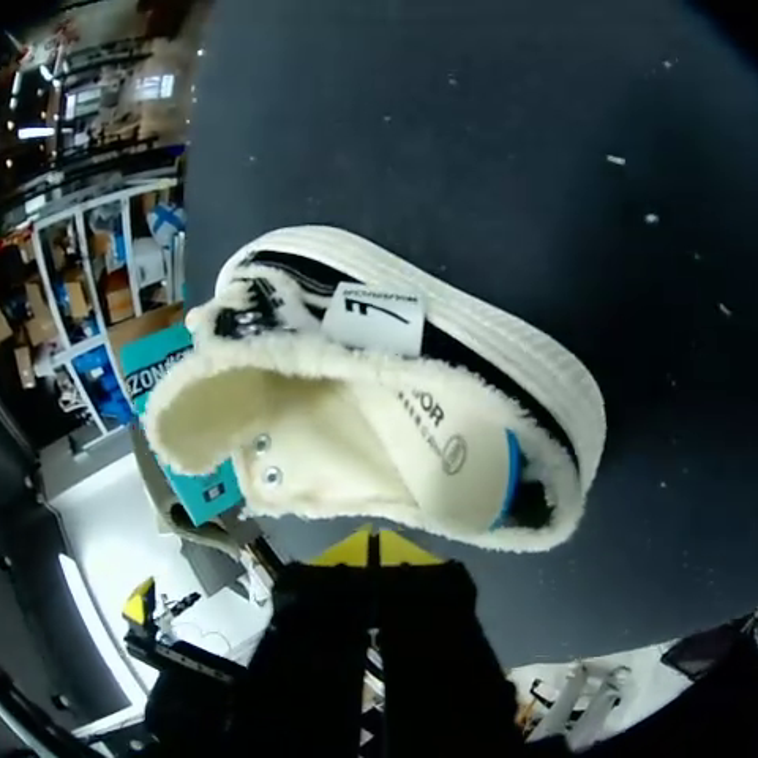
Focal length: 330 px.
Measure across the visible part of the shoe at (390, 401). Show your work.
True span ≈ 11.8 cm
Edges: (333, 517), (448, 286)
Span in pixels = sqrt((448 - 333)^2 + (517 - 286)^2) = 258 px
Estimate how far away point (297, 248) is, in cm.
16.1
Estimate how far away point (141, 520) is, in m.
2.853
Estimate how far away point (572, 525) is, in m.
0.090
